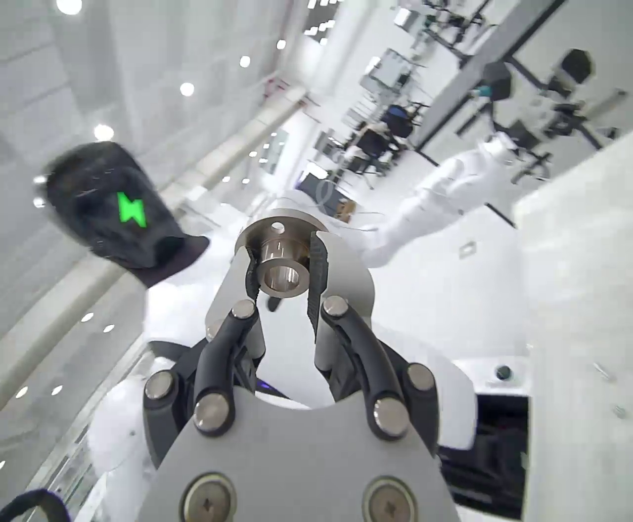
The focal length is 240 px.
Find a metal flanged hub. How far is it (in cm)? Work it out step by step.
Pixel: (280, 238)
Edges: (263, 291), (290, 209)
Apparent size = sqrt((290 - 263)**2 + (291 - 209)**2) = 86 px
Real size ~ 4.9 cm
Depth = focal length * real size / apparent size = 240 * 4.9 / 86 = 13.7 cm
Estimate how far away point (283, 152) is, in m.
6.913
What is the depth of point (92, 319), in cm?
453.3
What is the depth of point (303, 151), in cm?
681.1
